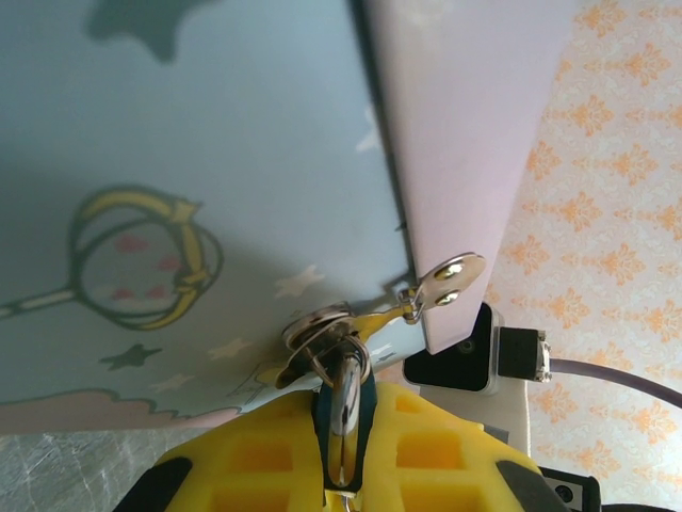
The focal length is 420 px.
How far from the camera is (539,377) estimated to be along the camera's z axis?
18.6cm

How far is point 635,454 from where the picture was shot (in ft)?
1.923

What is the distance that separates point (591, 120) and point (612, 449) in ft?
1.567

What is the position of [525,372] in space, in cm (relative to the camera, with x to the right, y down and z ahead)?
(8.5, 5.2, 18.6)

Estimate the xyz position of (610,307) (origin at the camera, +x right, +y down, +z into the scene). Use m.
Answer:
(0.396, 0.073, 0.599)

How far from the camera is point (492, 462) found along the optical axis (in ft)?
0.205

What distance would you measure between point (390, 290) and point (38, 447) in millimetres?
143

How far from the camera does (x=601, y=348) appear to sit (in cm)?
60.1

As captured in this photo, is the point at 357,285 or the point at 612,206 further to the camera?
the point at 612,206

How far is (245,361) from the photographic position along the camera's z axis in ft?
0.257

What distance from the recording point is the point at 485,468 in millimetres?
60

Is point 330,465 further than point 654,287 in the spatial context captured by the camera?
No

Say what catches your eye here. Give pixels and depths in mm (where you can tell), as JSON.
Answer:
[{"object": "padlock", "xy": [364, 417]}, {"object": "pastel tin box", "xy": [193, 160], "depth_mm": 39}]

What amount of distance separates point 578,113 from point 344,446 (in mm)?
698

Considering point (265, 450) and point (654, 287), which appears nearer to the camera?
point (265, 450)

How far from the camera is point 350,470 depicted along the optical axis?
0.068 meters

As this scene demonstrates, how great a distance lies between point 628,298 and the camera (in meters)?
0.593
